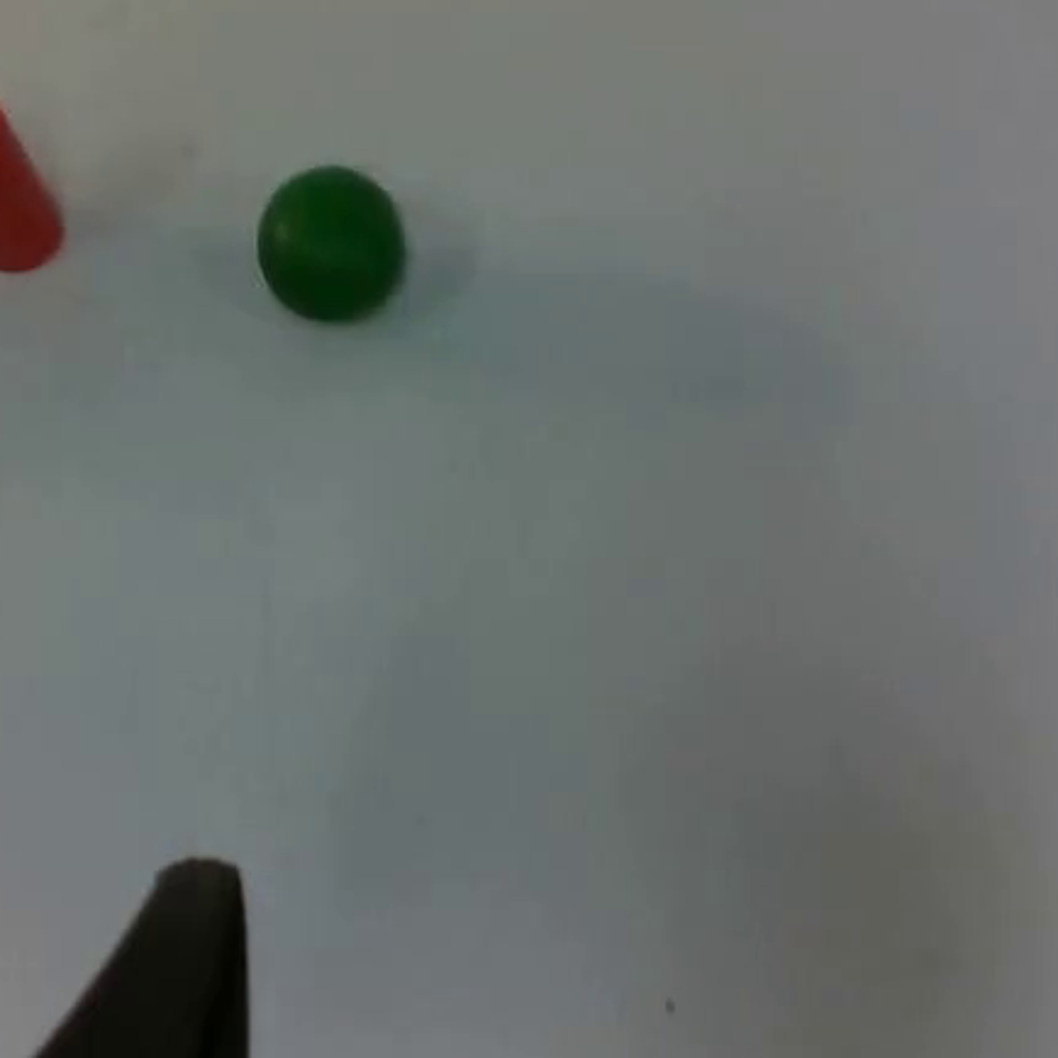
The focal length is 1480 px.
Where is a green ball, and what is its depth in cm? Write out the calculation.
Pixel: (332, 240)
Endpoints: (332, 166), (332, 320)
Apparent size = 320 - 166 = 154 px
True size: about 4.4 cm
Depth = focal length * true size / apparent size = 1480 * 4.4 / 154 = 42.3 cm
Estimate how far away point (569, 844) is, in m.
0.393
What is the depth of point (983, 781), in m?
0.386
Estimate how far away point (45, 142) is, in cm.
49.8
